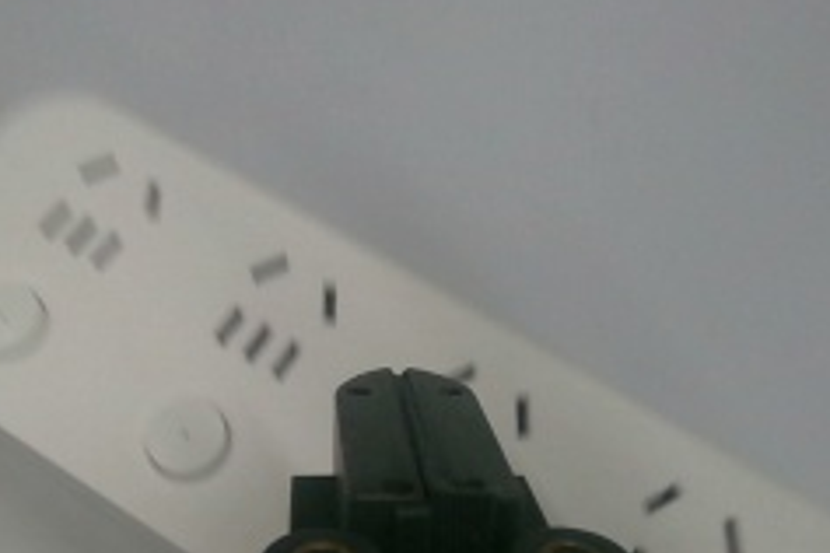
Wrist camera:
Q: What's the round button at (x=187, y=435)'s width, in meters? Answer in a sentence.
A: The true width of the round button at (x=187, y=435) is 0.015 m.
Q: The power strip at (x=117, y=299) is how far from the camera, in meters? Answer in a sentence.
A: The estimated depth of the power strip at (x=117, y=299) from the camera is 0.146 m.
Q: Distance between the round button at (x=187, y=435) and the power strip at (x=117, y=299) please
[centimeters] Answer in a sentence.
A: The distance separating the round button at (x=187, y=435) and the power strip at (x=117, y=299) is roughly 3.1 cm.
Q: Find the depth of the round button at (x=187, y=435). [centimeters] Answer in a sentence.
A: Measured from the camera, the round button at (x=187, y=435) is 13.6 cm away.
